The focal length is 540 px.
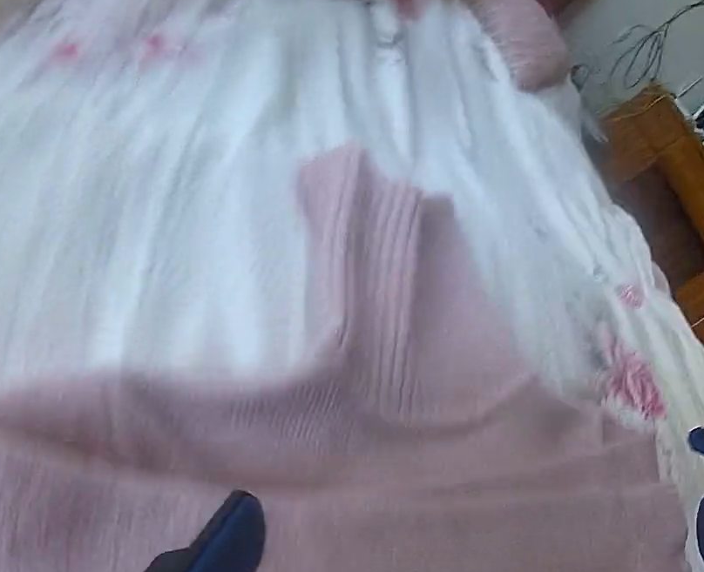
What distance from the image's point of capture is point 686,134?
5.993 ft

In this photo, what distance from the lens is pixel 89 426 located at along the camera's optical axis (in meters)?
0.175

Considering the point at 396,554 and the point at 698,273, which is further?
the point at 698,273

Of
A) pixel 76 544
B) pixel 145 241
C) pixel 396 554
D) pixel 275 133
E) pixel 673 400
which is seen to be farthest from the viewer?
pixel 673 400

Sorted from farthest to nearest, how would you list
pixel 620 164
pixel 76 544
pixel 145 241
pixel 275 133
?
pixel 620 164
pixel 275 133
pixel 145 241
pixel 76 544

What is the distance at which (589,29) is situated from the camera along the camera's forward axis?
5.809 feet

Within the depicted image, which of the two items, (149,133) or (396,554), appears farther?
(149,133)

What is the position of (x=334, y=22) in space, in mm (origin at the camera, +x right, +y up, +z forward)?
(-32, 276, 513)

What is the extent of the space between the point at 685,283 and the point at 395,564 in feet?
6.422

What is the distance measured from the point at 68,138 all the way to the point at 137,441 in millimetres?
169

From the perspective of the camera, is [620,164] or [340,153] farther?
[620,164]

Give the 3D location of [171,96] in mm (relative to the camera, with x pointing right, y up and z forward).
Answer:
(-120, 120, 313)

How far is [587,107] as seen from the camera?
6.839 feet

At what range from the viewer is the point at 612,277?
24.32 inches

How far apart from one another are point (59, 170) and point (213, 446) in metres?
0.161

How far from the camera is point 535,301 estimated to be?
431mm

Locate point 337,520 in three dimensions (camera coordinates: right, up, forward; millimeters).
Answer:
(-10, -101, 217)

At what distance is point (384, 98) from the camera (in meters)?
0.494

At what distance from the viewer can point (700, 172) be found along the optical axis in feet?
5.752

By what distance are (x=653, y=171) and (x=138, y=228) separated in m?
2.212

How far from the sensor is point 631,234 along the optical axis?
0.805 m

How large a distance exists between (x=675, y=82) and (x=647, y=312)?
1974 mm

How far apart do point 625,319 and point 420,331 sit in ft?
1.208
